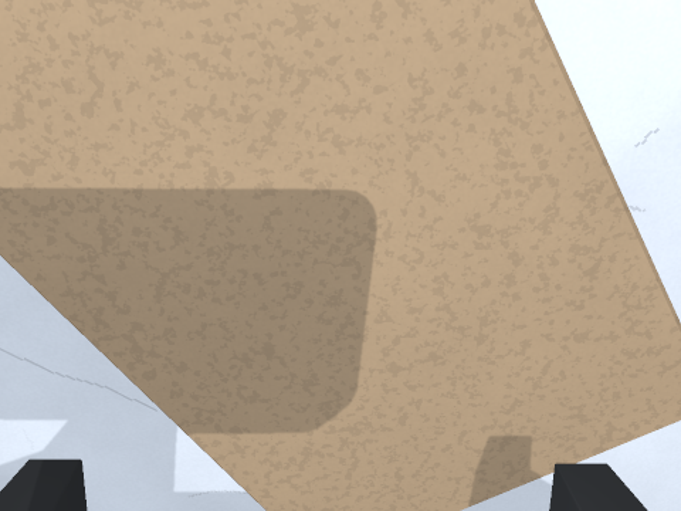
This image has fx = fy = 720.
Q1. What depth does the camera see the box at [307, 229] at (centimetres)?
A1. Approx. 12.3 cm

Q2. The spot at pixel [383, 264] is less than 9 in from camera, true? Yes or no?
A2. Yes

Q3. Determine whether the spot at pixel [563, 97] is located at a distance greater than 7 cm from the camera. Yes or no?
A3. Yes

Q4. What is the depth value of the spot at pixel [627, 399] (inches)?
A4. Approx. 5.8 in

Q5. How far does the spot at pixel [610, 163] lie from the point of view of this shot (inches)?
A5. Approx. 5.7 in

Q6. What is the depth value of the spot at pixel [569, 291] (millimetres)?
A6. Approx. 133 mm

